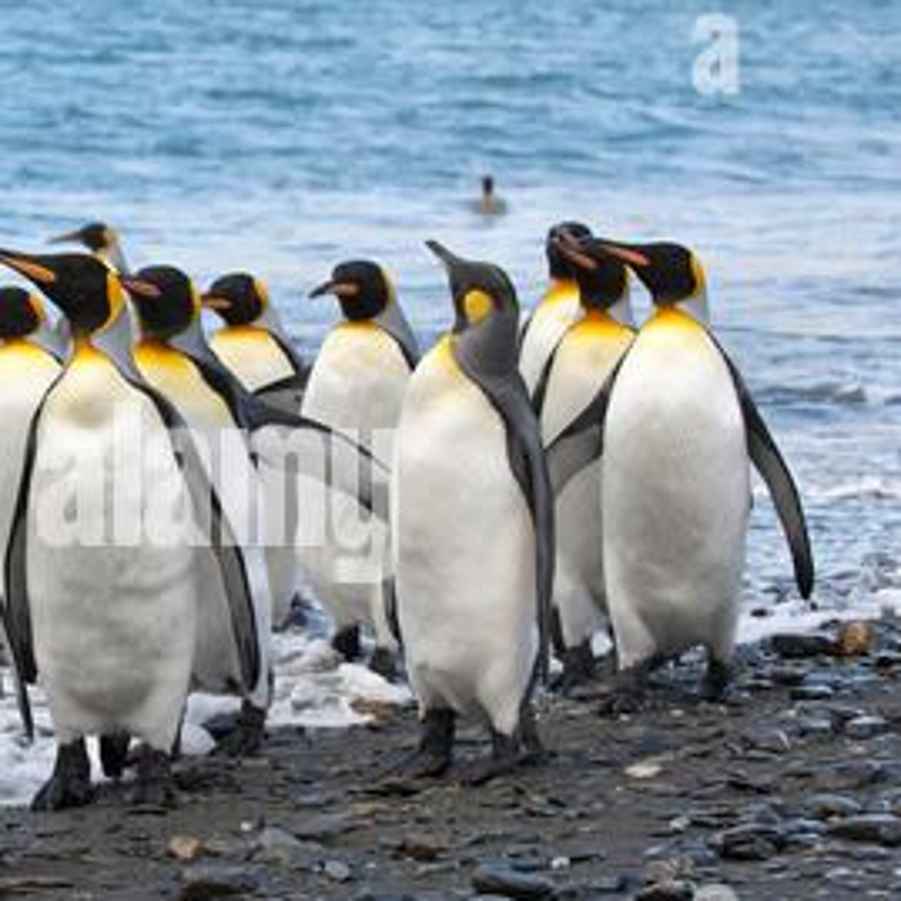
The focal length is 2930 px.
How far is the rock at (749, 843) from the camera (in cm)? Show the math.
Opposite edges: (711, 843), (787, 843)
True size ≈ 13.9 cm
Size in the image = 787 − 711 = 76 px
Distance from the camera = focal length × true size / size in the image = 2930 × 13.9 / 76 = 535.9 cm
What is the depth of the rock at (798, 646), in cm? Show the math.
Opposite edges: (768, 645), (836, 645)
True size ≈ 17.5 cm
Size in the image = 836 − 768 = 68 px
Distance from the camera = focal length × true size / size in the image = 2930 × 17.5 / 68 = 754.0 cm
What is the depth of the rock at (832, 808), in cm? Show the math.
Opposite edges: (805, 807), (860, 803)
True size ≈ 10.6 cm
Size in the image = √((860 − 805)² + (807 − 803)²) = 55 px
Distance from the camera = focal length × true size / size in the image = 2930 × 10.6 / 55 = 564.7 cm
